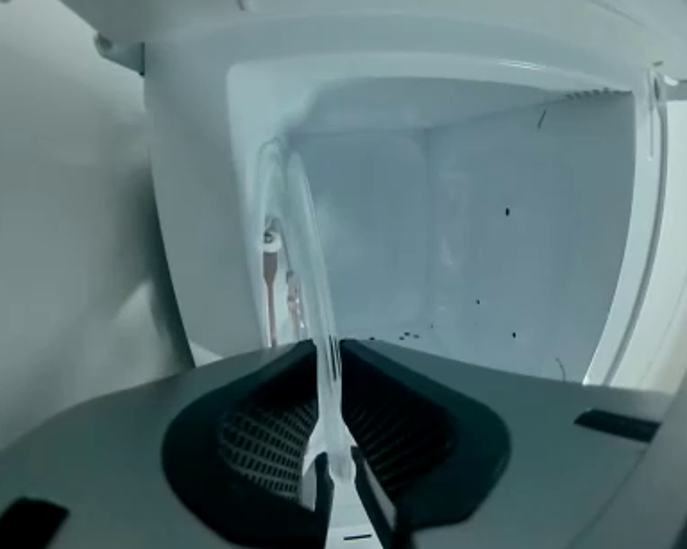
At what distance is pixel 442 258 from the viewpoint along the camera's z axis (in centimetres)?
32.8

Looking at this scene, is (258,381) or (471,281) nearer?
(258,381)

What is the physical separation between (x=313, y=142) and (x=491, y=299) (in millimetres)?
248

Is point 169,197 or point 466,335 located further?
point 466,335

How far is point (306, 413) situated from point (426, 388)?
57 mm

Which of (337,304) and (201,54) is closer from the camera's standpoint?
(201,54)

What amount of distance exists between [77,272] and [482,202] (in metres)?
0.30

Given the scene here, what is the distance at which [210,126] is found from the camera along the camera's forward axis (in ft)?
0.25

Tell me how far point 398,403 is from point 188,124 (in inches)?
4.53

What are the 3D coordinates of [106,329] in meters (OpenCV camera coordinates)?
(-0.083, 0.024, 0.078)

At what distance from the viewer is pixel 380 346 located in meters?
0.10

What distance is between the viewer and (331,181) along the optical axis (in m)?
0.29

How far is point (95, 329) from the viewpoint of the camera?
0.07 meters

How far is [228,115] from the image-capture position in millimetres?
76

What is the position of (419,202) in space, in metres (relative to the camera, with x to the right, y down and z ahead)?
(0.095, -0.086, 0.320)

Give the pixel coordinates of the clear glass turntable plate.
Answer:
(303, 229)

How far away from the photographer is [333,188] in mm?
296

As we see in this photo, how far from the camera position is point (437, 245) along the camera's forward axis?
0.33 m
